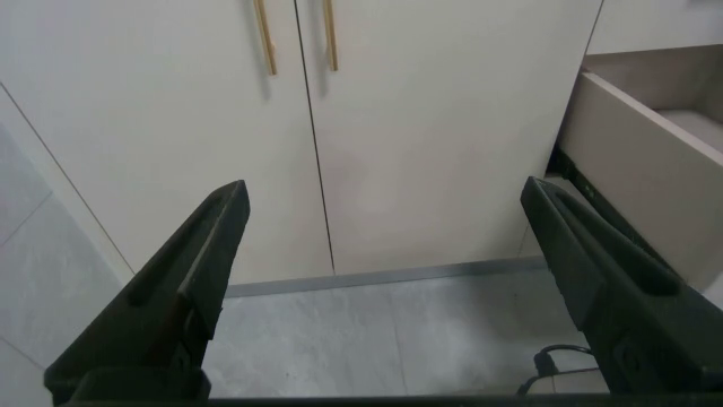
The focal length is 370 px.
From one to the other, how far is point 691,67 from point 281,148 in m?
0.730

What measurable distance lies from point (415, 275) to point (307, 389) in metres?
0.352

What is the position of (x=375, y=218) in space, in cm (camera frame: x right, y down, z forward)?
(3.0, 2.0, 70.0)

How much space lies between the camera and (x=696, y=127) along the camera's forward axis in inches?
26.52

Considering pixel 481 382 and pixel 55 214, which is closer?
pixel 55 214

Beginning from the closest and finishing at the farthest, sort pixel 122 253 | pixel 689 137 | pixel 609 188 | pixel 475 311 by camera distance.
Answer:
pixel 689 137, pixel 609 188, pixel 122 253, pixel 475 311

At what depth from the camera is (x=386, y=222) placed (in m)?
0.707

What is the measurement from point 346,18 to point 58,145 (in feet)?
1.500

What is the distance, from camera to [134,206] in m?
0.622

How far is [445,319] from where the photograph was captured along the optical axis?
2.684ft

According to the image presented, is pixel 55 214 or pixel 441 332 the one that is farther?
pixel 441 332

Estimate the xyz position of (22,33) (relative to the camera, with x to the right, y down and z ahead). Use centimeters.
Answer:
(-41.0, -21.2, 44.8)

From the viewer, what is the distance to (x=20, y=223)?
54.1 centimetres

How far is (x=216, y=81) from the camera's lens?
50.8cm

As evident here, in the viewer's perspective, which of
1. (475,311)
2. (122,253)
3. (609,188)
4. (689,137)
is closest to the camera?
(689,137)

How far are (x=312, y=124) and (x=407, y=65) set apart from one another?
0.540 ft

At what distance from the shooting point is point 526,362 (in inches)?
28.99

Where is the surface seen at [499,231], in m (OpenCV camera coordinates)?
(0.285, 0.047, 0.749)

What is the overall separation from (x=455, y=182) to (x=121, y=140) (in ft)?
1.774

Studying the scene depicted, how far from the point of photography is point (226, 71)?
50.0 cm

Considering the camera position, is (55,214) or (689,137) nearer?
(689,137)

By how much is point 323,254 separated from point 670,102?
0.730 m

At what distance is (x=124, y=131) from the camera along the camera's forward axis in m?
0.539
